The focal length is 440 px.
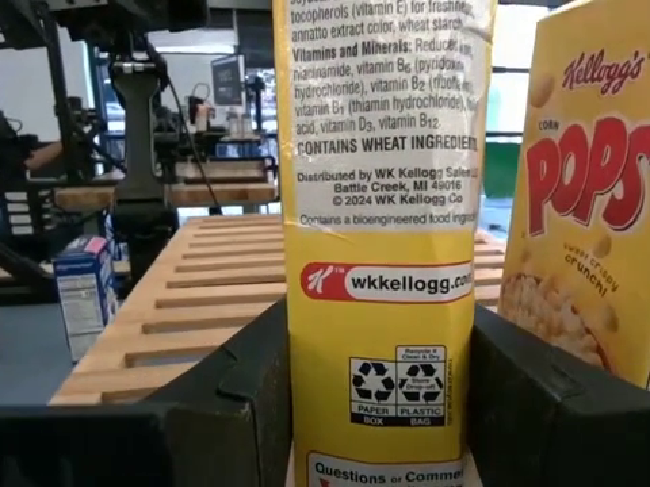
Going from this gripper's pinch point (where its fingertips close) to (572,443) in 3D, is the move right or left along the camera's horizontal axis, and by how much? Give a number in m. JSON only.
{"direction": "right", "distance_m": 0.018}

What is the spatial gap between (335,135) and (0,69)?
397.4cm

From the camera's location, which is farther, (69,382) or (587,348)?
(69,382)

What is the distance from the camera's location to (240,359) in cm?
7.1

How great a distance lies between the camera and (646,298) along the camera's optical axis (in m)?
0.090

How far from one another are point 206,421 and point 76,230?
196.5 centimetres

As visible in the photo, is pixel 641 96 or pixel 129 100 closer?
pixel 641 96

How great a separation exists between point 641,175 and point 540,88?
5.3 centimetres

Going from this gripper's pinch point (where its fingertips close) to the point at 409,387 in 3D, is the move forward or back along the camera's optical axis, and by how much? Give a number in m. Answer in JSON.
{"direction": "back", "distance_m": 0.033}

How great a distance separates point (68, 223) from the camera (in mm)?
1741

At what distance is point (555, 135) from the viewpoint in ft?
0.412

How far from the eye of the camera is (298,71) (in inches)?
2.70

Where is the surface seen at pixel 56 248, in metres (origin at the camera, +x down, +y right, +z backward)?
(0.018, -1.071, -1.783)

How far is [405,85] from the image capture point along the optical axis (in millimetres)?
65

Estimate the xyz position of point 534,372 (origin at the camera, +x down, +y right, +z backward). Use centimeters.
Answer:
(2.0, 3.2, -6.7)

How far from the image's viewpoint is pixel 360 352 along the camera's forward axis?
75 millimetres

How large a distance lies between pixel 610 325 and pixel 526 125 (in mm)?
73

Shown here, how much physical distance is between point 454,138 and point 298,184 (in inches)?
1.01

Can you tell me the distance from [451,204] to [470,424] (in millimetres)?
49

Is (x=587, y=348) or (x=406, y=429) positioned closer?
(x=406, y=429)

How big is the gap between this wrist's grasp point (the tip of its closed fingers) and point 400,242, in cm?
4.3

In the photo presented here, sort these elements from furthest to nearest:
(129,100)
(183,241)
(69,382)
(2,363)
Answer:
(129,100) > (2,363) > (183,241) > (69,382)

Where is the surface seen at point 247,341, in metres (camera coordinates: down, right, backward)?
(0.017, -0.014, -0.078)

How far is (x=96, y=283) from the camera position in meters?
0.469

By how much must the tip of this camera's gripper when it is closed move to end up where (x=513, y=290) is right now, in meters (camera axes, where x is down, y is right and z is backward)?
(-0.001, 0.052, -0.043)

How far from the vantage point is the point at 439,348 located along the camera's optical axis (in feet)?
0.242

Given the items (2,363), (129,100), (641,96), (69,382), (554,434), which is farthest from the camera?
(129,100)
